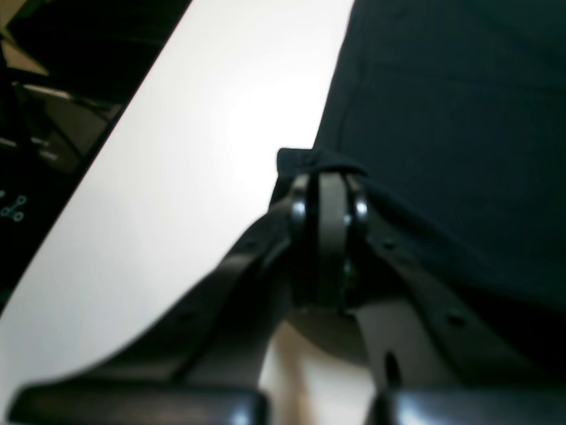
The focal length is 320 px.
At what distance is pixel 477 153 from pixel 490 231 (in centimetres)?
6.7

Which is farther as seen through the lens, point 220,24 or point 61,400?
point 220,24

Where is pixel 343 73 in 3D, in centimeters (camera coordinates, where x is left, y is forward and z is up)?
(-5.7, 29.9, 13.1)

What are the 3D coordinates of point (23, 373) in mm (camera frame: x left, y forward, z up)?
(177, 238, -111)

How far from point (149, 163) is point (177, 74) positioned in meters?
0.108

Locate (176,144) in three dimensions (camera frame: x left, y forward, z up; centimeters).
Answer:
(9.4, 30.1, 6.1)

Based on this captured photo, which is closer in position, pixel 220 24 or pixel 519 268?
pixel 519 268

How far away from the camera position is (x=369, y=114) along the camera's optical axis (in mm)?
272

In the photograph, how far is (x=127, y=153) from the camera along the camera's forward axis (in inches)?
12.09

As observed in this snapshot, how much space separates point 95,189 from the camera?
296mm

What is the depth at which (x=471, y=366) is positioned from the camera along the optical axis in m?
0.048

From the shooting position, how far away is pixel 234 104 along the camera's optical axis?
1.013ft

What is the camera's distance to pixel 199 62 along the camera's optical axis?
0.343 meters

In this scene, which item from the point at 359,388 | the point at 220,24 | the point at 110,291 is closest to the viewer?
the point at 359,388

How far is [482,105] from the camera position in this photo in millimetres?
251

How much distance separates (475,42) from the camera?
283 mm

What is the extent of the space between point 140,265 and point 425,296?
236 mm

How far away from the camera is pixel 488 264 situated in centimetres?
19.2

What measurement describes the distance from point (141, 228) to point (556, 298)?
0.293 m

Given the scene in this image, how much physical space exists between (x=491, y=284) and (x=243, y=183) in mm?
192

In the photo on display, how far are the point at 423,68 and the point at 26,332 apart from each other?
385 mm

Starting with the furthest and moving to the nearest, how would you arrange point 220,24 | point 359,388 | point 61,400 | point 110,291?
1. point 220,24
2. point 110,291
3. point 359,388
4. point 61,400

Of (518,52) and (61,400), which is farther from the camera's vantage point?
(518,52)
